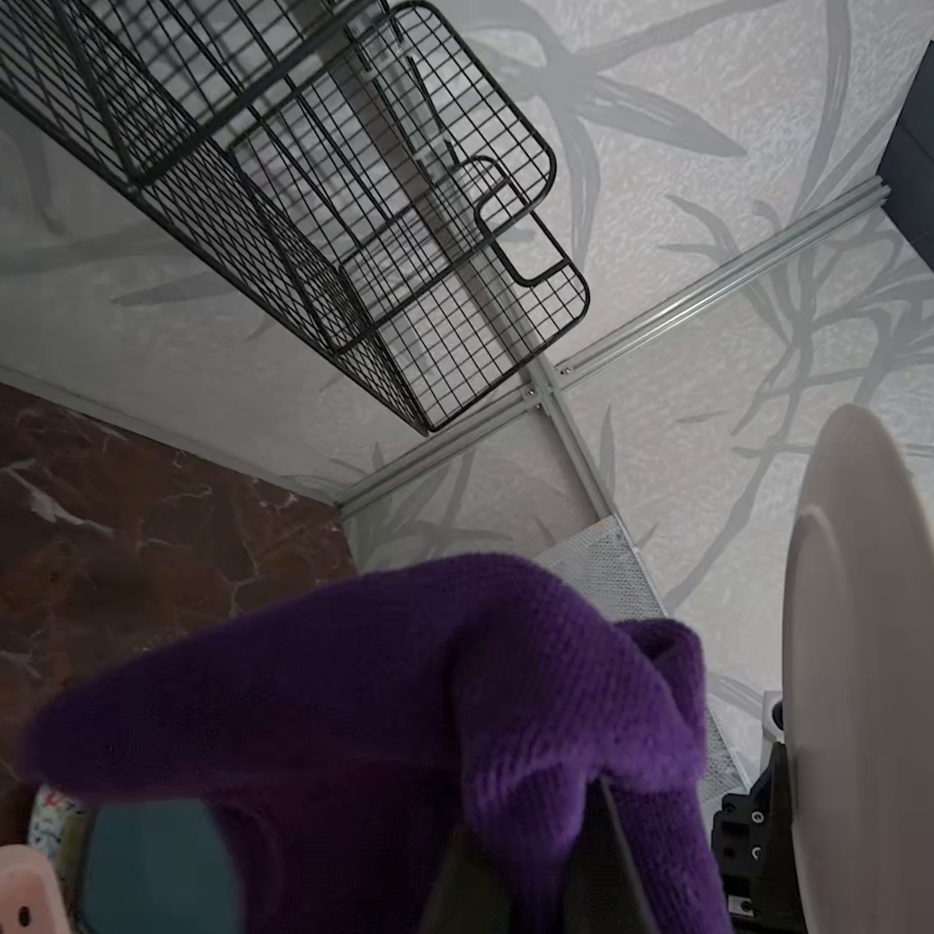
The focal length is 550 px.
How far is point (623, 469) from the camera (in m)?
0.837
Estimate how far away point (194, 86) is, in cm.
35.1
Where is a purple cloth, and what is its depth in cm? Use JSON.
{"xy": [443, 690], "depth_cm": 7.7}
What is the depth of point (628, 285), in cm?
77.7
